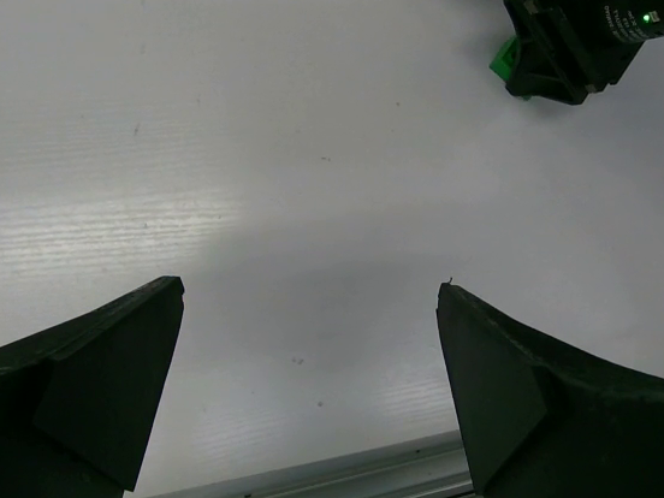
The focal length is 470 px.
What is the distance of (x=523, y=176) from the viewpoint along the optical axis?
0.41 metres

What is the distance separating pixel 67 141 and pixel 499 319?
0.33 meters

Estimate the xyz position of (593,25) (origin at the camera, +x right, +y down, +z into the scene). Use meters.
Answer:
(0.169, -0.145, 0.302)

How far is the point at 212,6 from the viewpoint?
1.150 feet

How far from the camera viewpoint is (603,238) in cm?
43.5

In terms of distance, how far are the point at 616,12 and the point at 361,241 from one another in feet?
0.74

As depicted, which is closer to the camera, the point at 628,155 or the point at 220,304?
the point at 220,304

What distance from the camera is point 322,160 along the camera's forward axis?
1.221 feet

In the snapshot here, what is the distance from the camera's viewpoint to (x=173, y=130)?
0.34 metres

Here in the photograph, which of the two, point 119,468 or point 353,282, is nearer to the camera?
point 119,468

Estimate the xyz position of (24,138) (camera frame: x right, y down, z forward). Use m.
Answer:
(-0.215, -0.077, 0.322)

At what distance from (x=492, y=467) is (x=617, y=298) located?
411 millimetres

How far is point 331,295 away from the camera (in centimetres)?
37.5

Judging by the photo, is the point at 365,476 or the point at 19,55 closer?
the point at 19,55

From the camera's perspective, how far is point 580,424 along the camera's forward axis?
0.07 m

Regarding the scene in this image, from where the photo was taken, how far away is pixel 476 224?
1.326 feet

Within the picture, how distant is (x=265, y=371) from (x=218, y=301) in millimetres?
65

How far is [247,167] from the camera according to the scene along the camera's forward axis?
0.36 meters

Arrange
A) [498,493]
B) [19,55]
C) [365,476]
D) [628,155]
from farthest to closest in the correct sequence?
1. [628,155]
2. [365,476]
3. [19,55]
4. [498,493]

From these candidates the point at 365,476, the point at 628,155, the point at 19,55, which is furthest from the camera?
the point at 628,155

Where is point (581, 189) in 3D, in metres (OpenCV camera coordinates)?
(0.227, -0.054, 0.429)

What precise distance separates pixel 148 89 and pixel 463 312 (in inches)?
12.08
